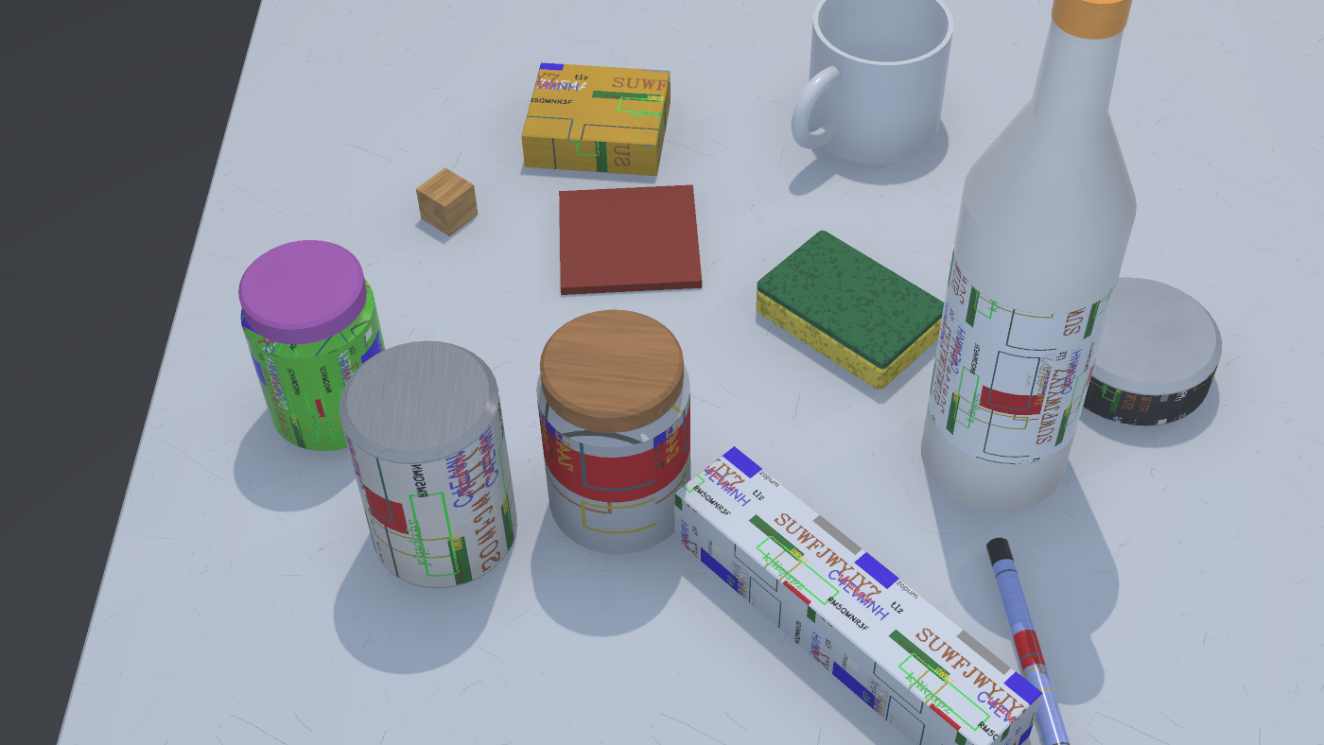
Depth difference? the sponge near <850, 309> vs. point <598, 464>. No need to be exact. 14 centimeters.
Guess how far the mug near <870, 93> is from the lens. No need to be exact. The depth is 98 centimeters.
Of the box near <597, 119> and point <58, 245>, which lies nearer to the camera? The box near <597, 119>.
Please report the distance between the lens and point <544, 410>. No need to be exact. Somewhere near 77 centimeters.
At what distance from the camera does point <490, 201> appear? No need to be exact. Maybe 100 centimeters.
Which of point <684, 539> and point <939, 11> is at the front, depth-wise? Point <684, 539>, it seems.
What depth would a depth sensor at the camera report for point <205, 191>? No need to be exact. About 220 centimeters from the camera.
